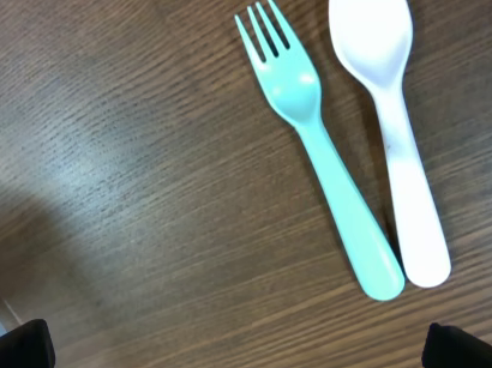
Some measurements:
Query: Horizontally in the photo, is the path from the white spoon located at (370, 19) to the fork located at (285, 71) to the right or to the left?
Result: Left.
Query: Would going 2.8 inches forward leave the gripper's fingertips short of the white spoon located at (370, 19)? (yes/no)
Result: Yes.
